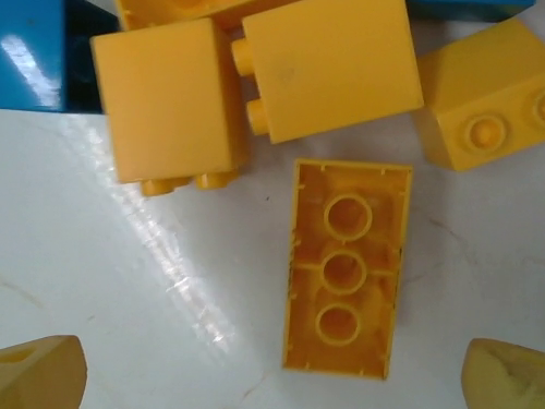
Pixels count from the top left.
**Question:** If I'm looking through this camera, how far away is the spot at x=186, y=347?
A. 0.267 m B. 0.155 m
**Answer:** B

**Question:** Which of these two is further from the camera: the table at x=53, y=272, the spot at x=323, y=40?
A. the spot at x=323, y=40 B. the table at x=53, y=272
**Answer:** B

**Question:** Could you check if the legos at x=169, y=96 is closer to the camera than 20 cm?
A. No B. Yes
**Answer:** B

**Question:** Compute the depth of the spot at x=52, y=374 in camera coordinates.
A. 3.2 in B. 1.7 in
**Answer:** A

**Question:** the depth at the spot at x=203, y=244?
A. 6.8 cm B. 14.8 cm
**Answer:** B

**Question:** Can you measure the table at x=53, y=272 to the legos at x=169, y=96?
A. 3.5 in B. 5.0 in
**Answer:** A

